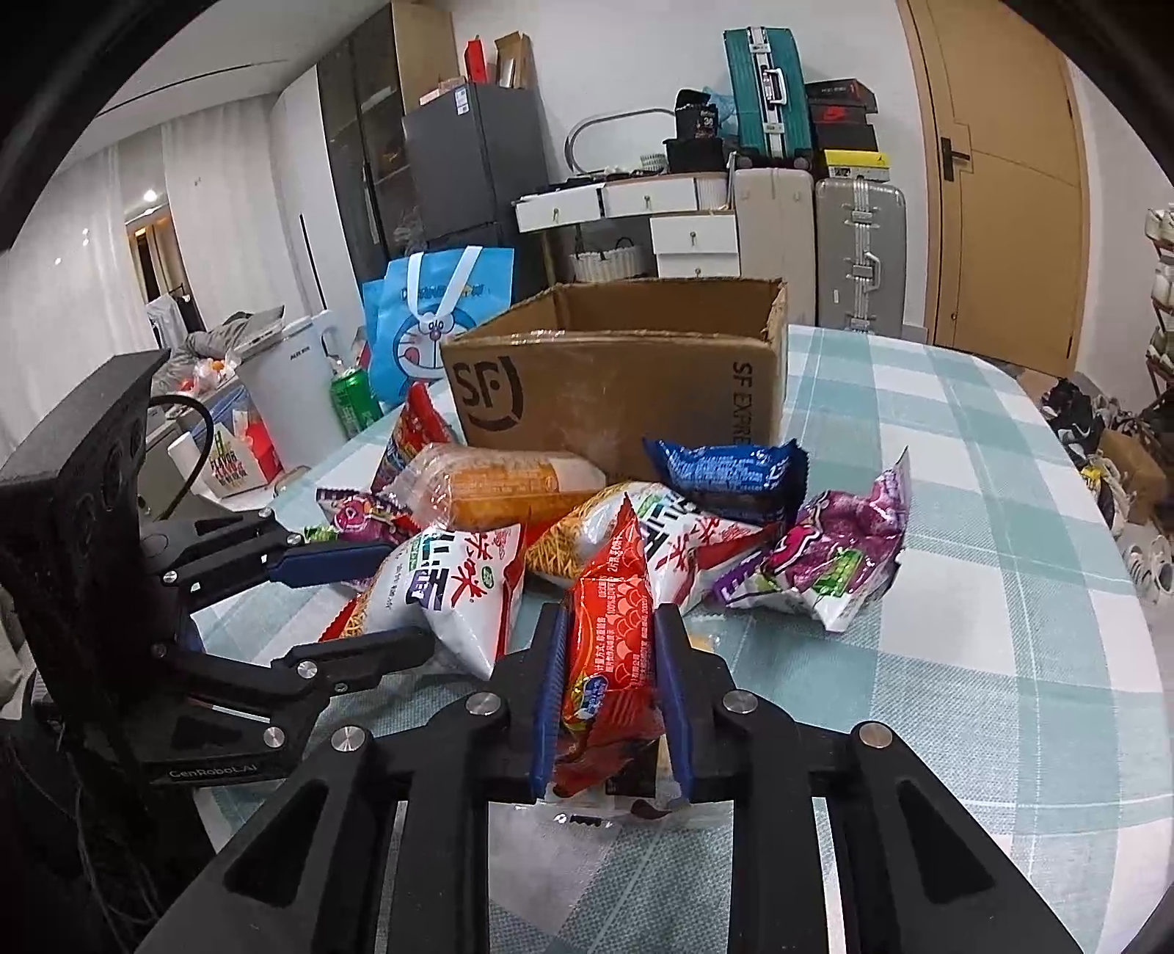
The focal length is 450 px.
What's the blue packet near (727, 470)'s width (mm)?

about 32 mm

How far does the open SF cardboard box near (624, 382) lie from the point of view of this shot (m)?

about 0.216 m

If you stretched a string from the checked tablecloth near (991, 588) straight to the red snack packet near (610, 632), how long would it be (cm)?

about 20.8 cm

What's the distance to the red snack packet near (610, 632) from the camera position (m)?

about 0.113 m

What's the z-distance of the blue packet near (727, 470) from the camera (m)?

about 0.187 m

